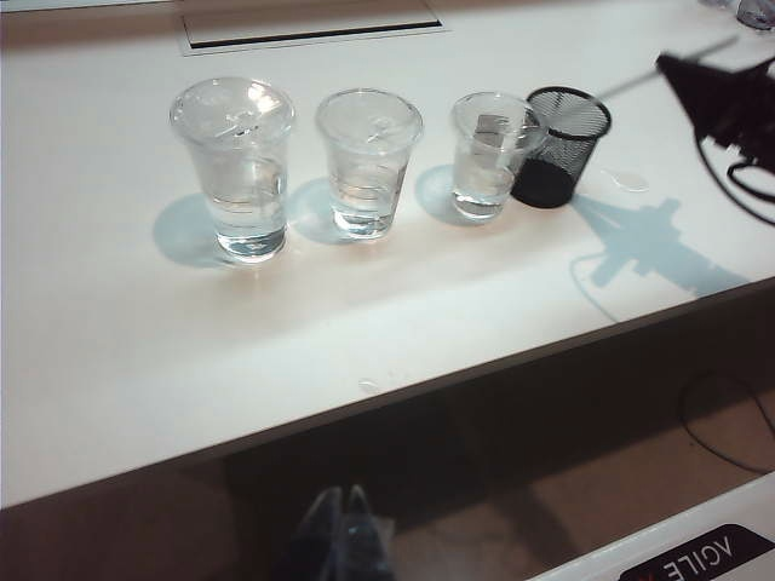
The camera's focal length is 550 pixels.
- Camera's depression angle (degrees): 52 deg
